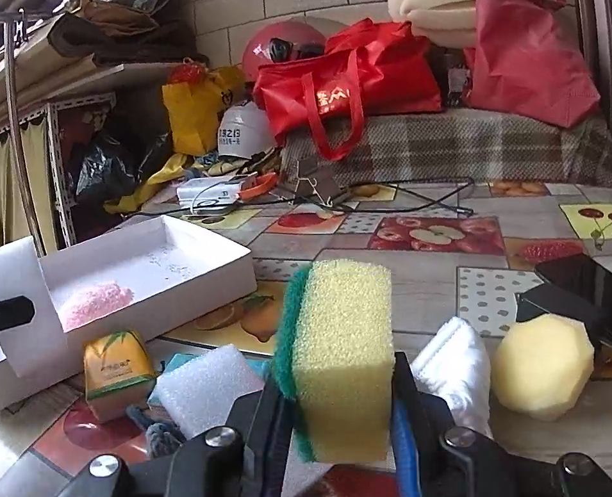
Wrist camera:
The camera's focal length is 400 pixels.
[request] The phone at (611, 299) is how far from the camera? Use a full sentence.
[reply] In camera coordinates, the phone at (611, 299) has a depth of 26.9 centimeters.
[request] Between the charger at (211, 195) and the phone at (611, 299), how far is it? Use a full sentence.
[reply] The distance separating the phone at (611, 299) and the charger at (211, 195) is roughly 66.1 centimeters.
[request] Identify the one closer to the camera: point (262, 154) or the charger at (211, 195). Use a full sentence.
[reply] From the camera's viewpoint, the closer of point (262, 154) and the charger at (211, 195) is the charger at (211, 195).
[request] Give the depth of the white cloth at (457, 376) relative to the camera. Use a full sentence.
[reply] The distance from the camera to the white cloth at (457, 376) is 19.1 centimeters.
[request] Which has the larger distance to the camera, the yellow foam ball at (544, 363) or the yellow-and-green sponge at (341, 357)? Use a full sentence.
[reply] Between the yellow-and-green sponge at (341, 357) and the yellow foam ball at (544, 363), the one that lies farther from the camera is the yellow foam ball.
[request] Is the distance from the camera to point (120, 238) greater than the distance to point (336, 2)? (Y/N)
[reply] N
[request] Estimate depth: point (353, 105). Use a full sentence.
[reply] The picture puts point (353, 105) at a depth of 75.0 centimeters.
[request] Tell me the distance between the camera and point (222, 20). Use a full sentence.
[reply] Seen from the camera, point (222, 20) lies at a depth of 116.8 centimeters.
